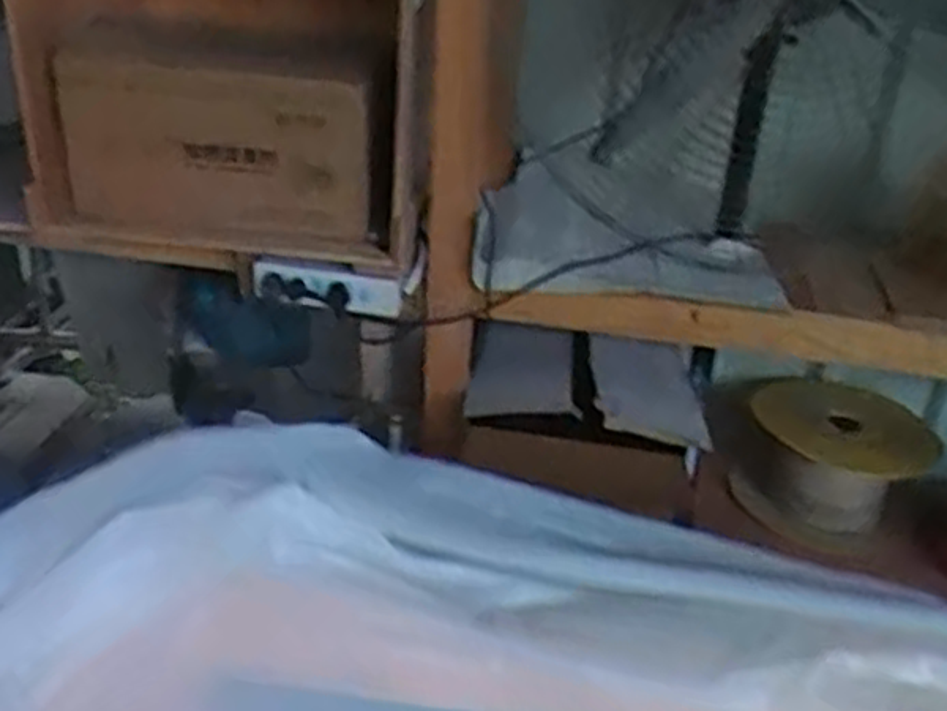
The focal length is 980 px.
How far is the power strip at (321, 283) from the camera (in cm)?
137.6
